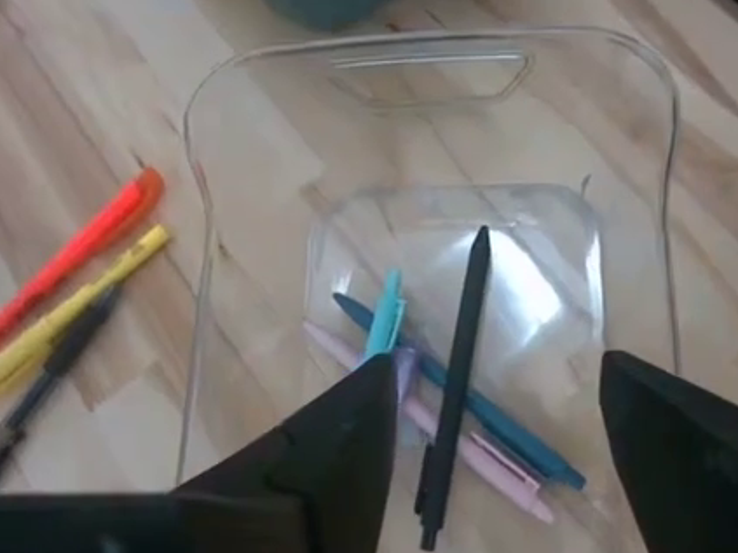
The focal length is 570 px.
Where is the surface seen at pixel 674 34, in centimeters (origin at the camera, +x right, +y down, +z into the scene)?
(16.4, -13.1, 28.4)

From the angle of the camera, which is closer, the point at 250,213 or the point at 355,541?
the point at 355,541

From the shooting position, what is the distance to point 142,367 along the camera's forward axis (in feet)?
1.02

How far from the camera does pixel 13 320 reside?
1.089ft

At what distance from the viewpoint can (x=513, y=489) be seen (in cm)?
24.9

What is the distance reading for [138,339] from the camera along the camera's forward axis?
31.5 centimetres

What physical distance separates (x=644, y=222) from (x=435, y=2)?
17.4cm

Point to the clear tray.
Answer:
(430, 116)

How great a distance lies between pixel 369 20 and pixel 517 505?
0.897 feet

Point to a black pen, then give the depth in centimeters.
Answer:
(452,377), 26.5 centimeters

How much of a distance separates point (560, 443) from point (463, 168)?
146 millimetres

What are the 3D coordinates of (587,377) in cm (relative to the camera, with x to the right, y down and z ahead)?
(10.2, 4.7, 25.4)

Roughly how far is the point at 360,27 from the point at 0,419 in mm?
288

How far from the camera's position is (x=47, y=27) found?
0.38 metres

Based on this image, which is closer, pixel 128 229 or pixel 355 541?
pixel 355 541

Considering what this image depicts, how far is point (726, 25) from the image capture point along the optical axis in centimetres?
27.9

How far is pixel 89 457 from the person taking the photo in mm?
304

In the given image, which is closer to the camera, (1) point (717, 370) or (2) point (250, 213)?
(1) point (717, 370)

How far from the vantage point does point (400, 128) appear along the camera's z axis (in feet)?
1.01
